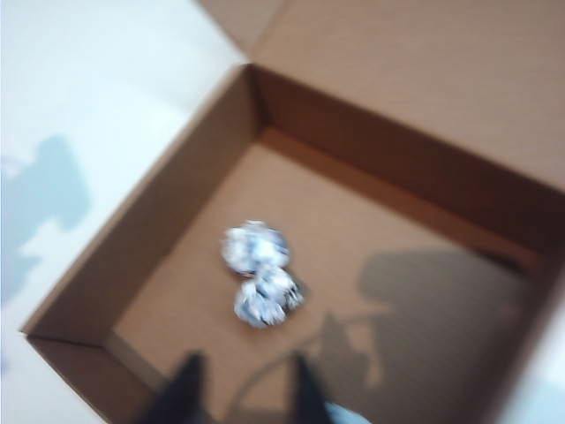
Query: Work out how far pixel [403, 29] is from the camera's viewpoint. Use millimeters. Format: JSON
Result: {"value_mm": 215}
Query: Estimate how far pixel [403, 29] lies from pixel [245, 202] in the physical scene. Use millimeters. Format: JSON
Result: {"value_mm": 140}
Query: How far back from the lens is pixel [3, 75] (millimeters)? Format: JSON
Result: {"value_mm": 382}
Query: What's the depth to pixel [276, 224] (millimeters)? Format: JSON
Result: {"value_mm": 261}
